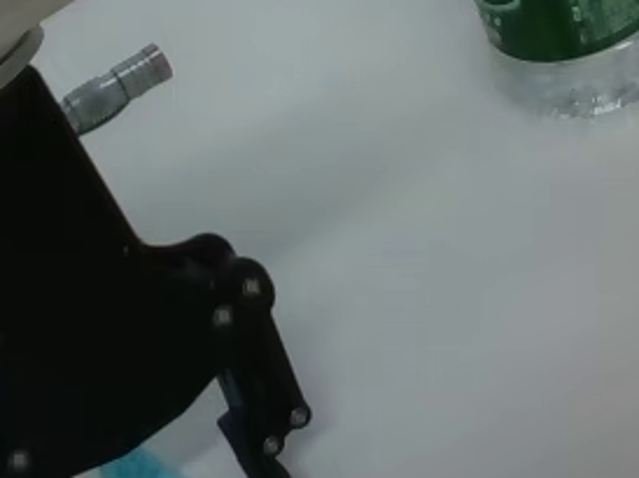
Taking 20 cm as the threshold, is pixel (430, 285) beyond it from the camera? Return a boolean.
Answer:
true
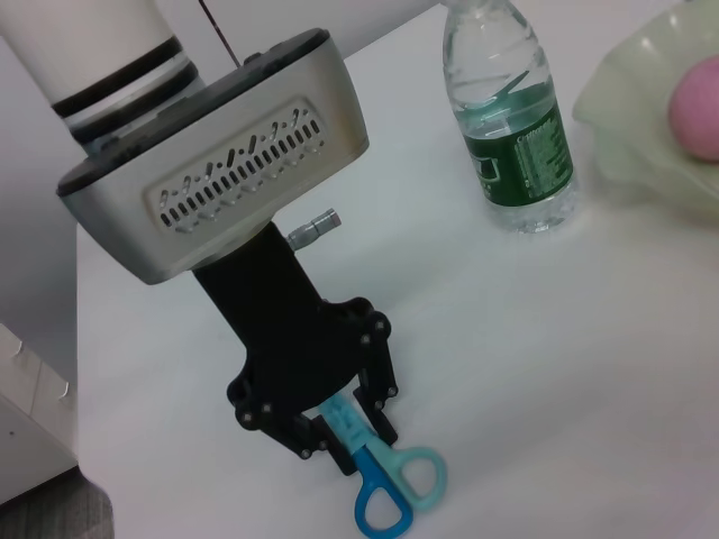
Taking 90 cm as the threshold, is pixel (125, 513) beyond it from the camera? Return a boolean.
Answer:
false
